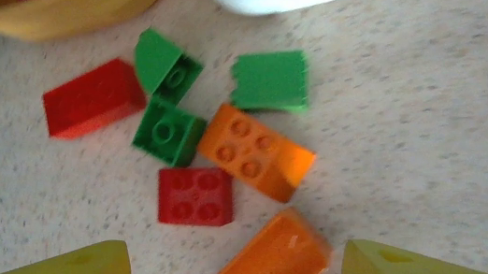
Viewing this photo on a small screen that starts at the top and scrolls down, which of the curved orange lego at <270, 268> or the red square lego at <195, 196> comes into view first? The red square lego
From the camera's viewpoint, on which side of the red square lego at <195, 196> is the curved orange lego at <270, 268> not located: left or right? Left
If the picture were reflected across its vertical centre line, is the curved orange lego at <270, 268> then to the right or left of the red square lego at <195, 196>? Left
